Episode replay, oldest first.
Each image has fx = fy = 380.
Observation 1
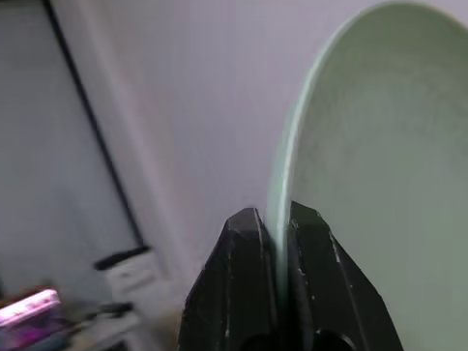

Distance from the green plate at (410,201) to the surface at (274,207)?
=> I'd say 9.4 cm.
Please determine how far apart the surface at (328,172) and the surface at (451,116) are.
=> Around 8.3 cm.
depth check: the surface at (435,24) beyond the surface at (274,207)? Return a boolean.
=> true
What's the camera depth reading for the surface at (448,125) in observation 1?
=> 16.7 cm.
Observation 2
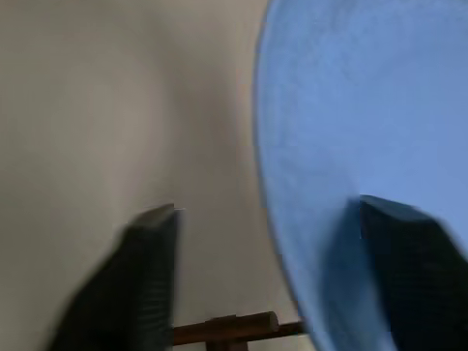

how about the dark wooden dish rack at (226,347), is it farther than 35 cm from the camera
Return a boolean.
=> false
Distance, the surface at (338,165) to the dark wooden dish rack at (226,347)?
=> About 17.5 cm apart.
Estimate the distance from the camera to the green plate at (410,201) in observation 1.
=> Estimated at 15.0 cm.
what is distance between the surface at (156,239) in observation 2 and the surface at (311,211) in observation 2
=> Roughly 4.0 cm in a straight line.
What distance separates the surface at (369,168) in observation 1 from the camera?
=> I'd estimate 13.6 cm.
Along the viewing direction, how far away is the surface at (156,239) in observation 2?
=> The depth is 7.6 cm.
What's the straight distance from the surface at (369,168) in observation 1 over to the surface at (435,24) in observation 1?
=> Just about 6.0 cm.
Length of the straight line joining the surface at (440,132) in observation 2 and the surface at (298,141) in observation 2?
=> Roughly 6.1 cm in a straight line.
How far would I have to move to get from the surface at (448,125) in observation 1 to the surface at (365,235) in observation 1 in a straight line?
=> Roughly 7.3 cm.
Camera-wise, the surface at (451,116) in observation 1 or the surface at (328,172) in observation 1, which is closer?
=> The surface at (328,172) in observation 1 is in front.
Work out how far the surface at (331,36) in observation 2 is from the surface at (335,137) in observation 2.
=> About 3.2 cm, straight-line.
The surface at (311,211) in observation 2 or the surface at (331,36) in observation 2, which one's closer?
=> The surface at (311,211) in observation 2 is closer to the camera.
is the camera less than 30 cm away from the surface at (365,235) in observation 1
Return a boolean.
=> true
